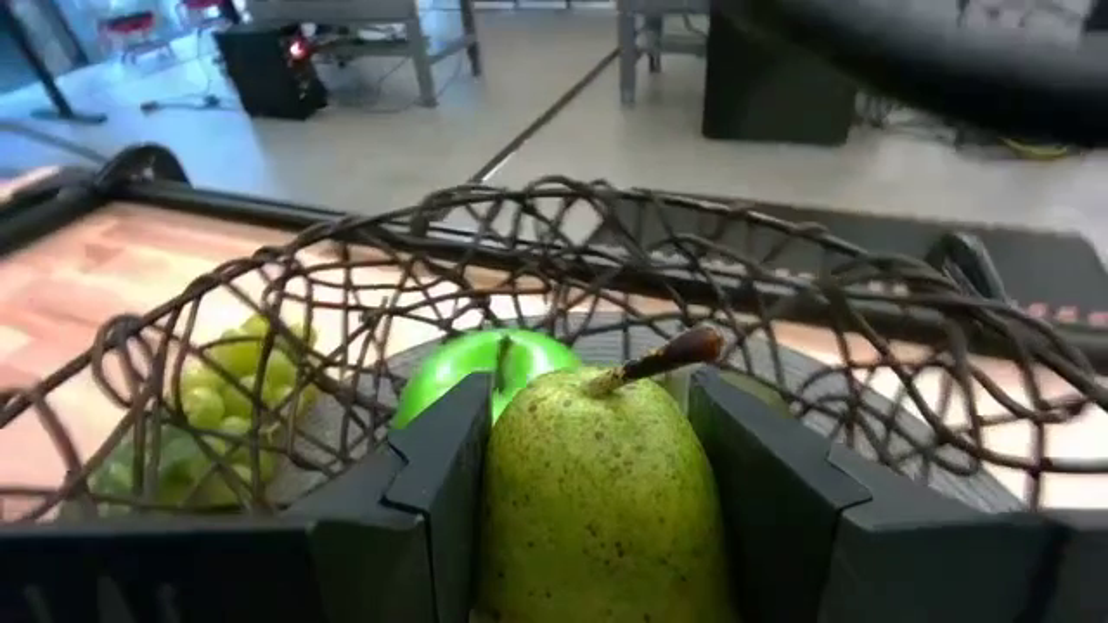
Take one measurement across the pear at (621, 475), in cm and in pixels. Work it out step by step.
Real size: about 3.5 cm
Endpoints: (485, 475), (712, 475)
Size in the image = 712 - 485 = 227 px
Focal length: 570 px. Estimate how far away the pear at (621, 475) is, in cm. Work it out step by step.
Depth = focal length * real size / size in the image = 570 * 3.5 / 227 = 8.8 cm
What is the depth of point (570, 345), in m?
0.263
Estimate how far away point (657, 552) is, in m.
0.078
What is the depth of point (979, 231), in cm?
172.5
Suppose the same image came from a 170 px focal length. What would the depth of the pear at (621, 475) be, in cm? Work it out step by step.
Depth = focal length * real size / size in the image = 170 * 3.5 / 227 = 2.6 cm
